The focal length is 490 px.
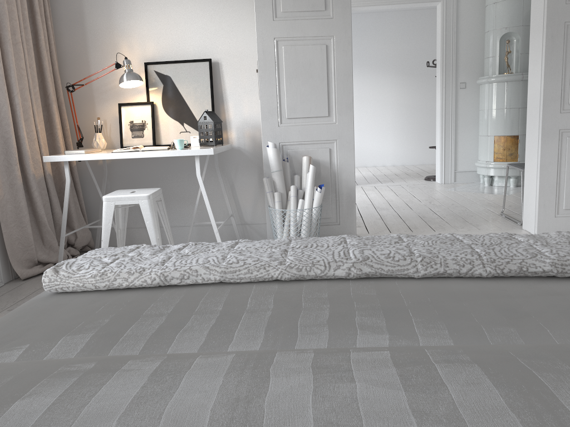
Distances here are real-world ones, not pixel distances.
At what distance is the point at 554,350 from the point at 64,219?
10.3 ft

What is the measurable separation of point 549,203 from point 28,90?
3.67m

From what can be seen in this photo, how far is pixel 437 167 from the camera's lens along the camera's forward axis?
22.0ft

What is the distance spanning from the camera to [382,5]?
6293 mm

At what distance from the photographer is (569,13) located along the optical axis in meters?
3.31

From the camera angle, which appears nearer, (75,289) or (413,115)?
(75,289)

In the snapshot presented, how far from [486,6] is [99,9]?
15.0 feet

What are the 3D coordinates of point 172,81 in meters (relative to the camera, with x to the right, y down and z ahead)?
(-0.81, -0.95, 3.58)

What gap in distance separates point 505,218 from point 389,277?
3.60 metres

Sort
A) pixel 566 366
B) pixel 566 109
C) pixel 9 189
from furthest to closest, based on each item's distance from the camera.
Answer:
1. pixel 566 109
2. pixel 9 189
3. pixel 566 366

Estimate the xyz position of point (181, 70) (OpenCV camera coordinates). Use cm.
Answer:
(-75, -102, 357)

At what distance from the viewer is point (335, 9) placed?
340 centimetres

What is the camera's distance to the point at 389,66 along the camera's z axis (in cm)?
906

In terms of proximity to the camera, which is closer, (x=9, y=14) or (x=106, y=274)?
(x=106, y=274)

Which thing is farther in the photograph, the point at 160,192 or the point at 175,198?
the point at 175,198

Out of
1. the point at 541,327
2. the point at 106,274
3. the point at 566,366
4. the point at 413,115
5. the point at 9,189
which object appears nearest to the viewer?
the point at 566,366

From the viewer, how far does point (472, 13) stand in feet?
20.4

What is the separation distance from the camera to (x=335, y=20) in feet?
11.2

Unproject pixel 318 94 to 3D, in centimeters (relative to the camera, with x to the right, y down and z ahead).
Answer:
(23, -83, 349)

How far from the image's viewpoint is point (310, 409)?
52 centimetres

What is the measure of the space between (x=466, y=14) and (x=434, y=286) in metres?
6.15

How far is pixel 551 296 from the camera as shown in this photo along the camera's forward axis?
0.97 meters

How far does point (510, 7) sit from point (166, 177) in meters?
4.51
